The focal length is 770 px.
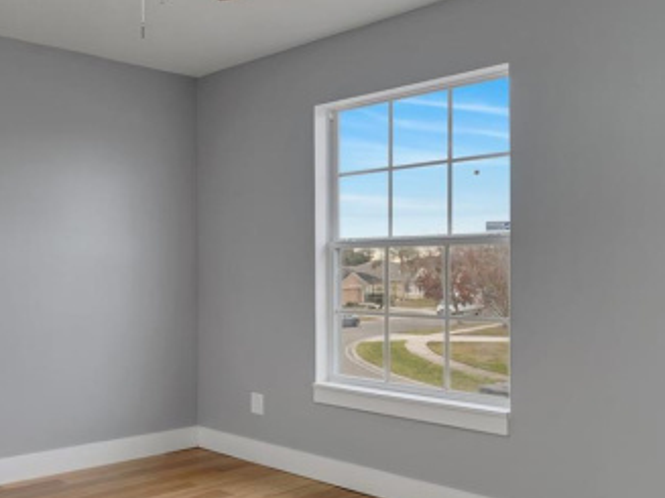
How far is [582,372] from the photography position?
3551 mm

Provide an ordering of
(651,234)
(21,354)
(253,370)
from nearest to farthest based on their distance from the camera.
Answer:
(651,234) < (21,354) < (253,370)

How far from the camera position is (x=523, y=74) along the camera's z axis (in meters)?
3.71

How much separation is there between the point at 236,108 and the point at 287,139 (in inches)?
19.8

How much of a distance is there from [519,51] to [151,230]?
2.33m

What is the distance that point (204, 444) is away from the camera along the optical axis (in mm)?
4985

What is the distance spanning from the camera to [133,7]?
11.9 ft

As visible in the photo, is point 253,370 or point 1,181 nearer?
point 1,181

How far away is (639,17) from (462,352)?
1.62 meters

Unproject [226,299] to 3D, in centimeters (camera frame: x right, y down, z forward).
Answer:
(-70, 33, 490)

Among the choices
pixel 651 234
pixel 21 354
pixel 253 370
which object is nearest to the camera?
pixel 651 234

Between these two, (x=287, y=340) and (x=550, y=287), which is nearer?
(x=550, y=287)

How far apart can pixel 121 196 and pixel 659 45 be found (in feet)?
9.29

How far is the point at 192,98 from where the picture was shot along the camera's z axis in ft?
16.7

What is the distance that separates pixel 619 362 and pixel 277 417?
1923 millimetres

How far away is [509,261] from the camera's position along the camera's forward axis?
379cm

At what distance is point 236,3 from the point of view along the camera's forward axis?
12.1ft

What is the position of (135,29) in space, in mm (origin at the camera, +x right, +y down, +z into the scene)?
(-1061, -1176, 3990)

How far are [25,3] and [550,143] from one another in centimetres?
248

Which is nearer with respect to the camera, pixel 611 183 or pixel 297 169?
pixel 611 183

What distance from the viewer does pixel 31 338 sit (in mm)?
4068

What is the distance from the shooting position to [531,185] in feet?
12.2

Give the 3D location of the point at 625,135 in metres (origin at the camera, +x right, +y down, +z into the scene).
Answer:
(1.11, -0.46, 3.47)
